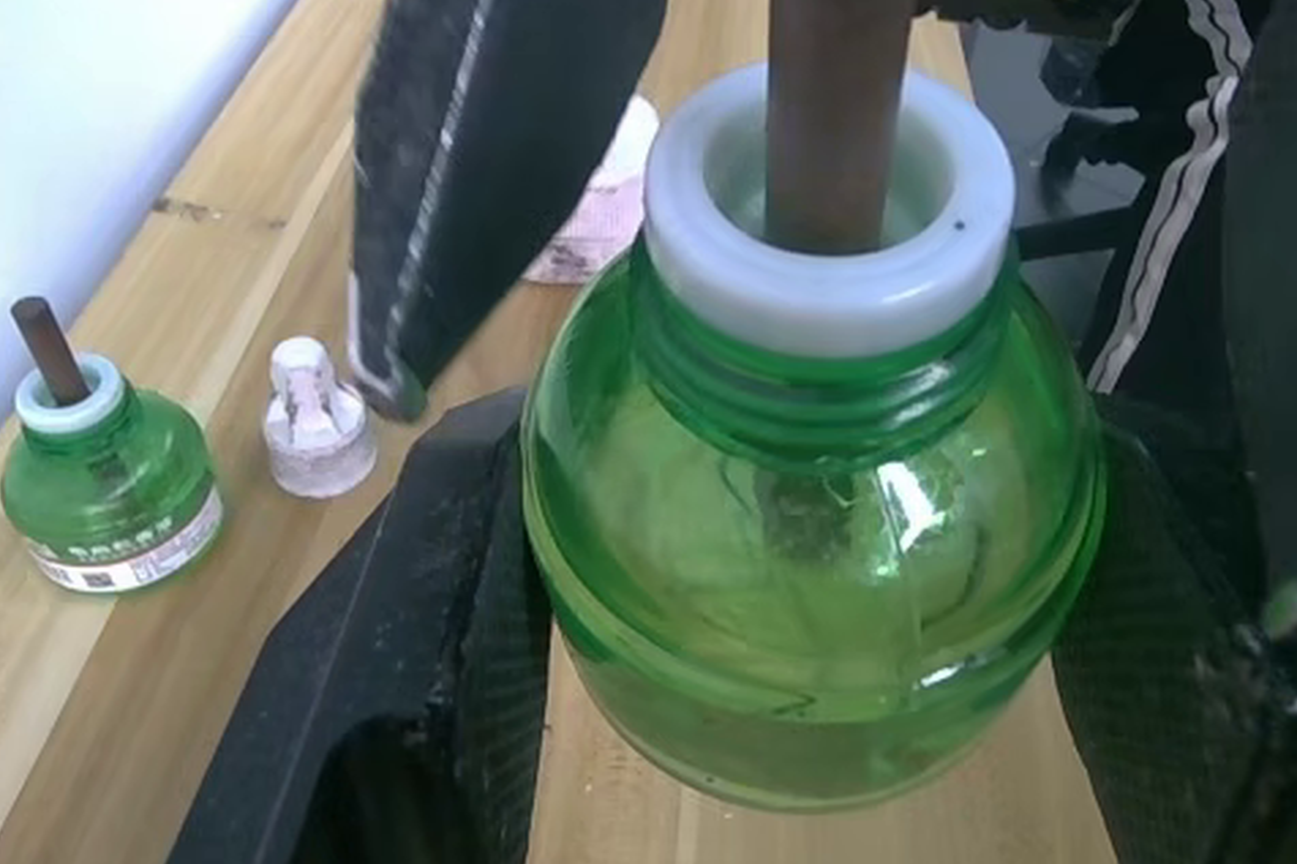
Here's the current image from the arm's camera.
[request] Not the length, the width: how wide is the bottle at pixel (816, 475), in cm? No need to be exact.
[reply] I'd put it at 4 centimetres.
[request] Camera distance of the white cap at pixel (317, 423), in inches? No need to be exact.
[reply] 11 inches, roughly.
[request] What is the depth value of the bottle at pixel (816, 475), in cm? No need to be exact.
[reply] Maybe 6 centimetres.
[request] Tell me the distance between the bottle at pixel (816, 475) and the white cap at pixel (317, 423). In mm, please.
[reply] Roughly 228 millimetres.
